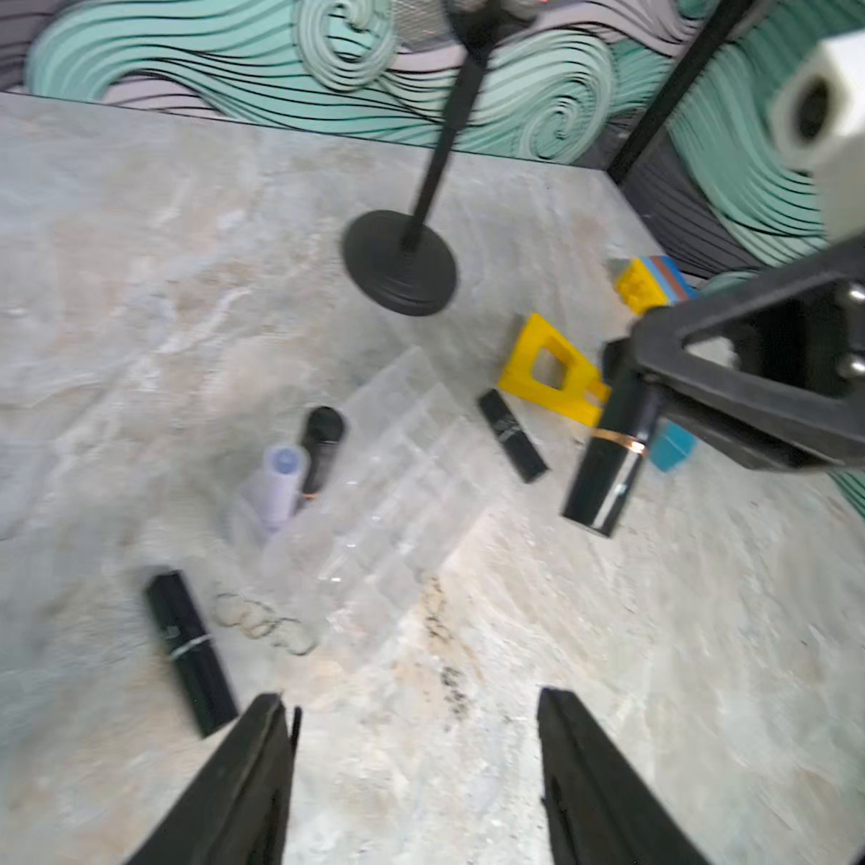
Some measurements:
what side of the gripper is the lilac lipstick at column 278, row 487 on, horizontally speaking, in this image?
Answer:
left
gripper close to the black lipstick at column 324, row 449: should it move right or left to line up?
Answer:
left
